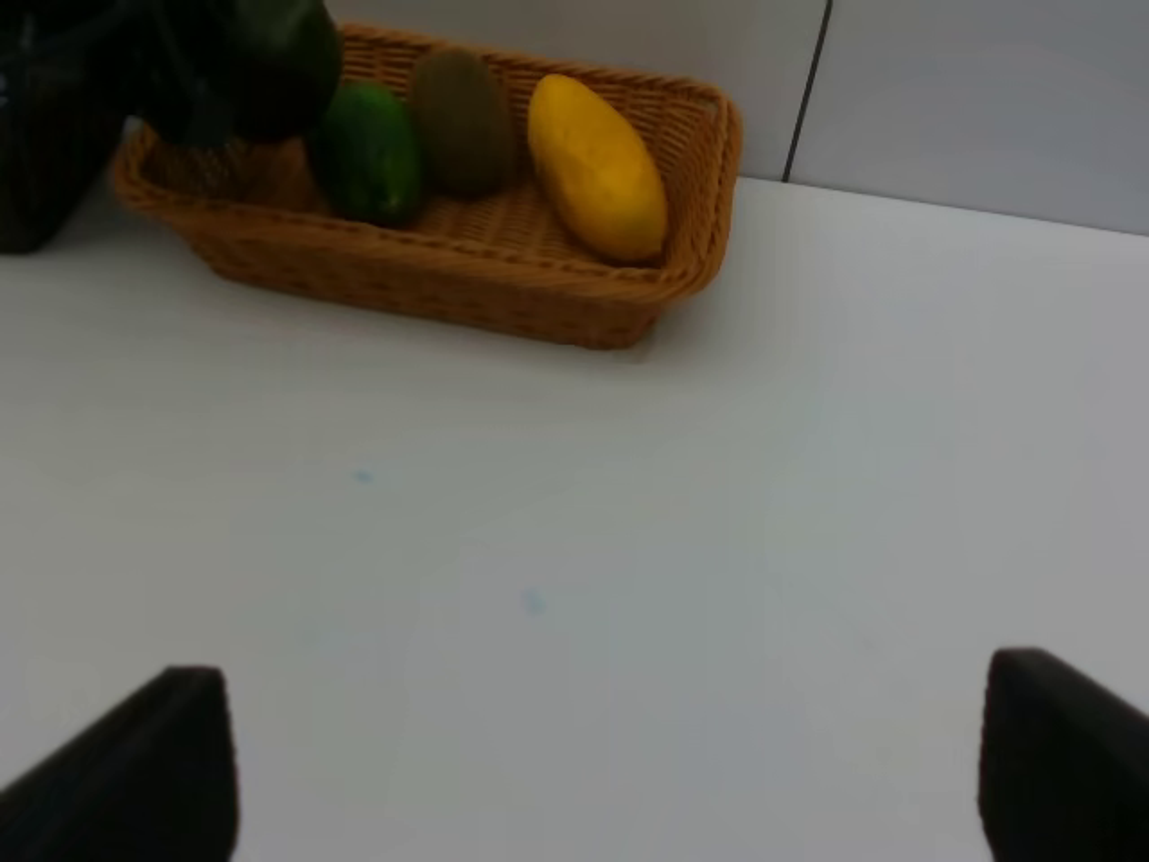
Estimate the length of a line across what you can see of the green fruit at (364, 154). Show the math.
True span ≈ 5.9 cm
Edges: (307, 154), (419, 154)
Span in the image = 419 − 307 = 112 px
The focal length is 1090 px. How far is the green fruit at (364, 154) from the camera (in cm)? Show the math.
Distance from the camera = focal length × true span ÷ span in the image = 1090 × 5.9 ÷ 112 = 57.4 cm
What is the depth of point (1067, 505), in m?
0.52
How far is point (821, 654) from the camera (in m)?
0.45
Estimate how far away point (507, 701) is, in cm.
42.4
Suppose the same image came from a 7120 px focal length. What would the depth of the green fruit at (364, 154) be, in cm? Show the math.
Distance from the camera = focal length × true span ÷ span in the image = 7120 × 5.9 ÷ 112 = 375.1 cm
